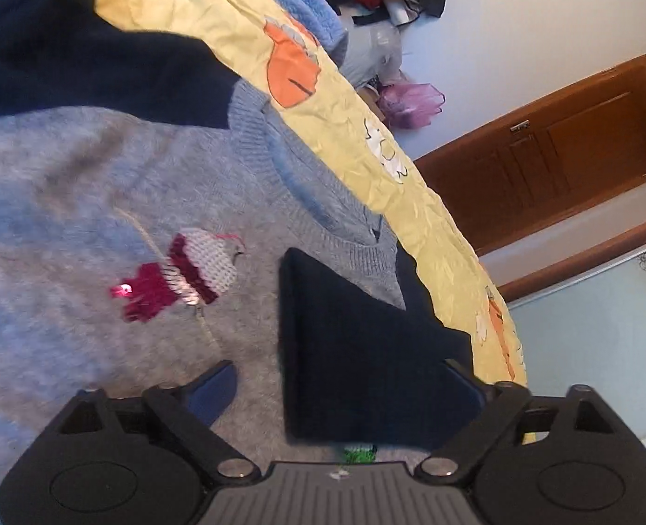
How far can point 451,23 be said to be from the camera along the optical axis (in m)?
1.583

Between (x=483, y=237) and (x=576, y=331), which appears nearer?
(x=576, y=331)

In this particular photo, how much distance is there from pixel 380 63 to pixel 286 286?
164.6 centimetres

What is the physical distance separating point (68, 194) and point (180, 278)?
6.1 cm

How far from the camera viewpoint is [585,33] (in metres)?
1.296

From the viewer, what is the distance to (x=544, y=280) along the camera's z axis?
120.5 cm

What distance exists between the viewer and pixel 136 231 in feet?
0.429

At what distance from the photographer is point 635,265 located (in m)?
0.940

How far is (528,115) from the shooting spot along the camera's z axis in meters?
1.747

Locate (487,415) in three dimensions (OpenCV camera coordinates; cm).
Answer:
(4.1, 3.8, 7.3)

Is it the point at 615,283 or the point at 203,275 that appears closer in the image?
the point at 203,275

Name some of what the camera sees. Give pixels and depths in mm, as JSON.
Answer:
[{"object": "ribbed collar", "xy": [296, 191], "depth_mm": 237}, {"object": "wooden door", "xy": [552, 144], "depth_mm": 1810}]

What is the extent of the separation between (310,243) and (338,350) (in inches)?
3.01

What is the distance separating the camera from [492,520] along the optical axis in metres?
0.039

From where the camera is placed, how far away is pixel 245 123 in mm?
217

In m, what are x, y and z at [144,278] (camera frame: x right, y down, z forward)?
(-0.072, 0.005, 0.127)

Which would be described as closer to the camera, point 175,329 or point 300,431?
point 175,329

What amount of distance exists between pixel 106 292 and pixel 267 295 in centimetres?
8.7
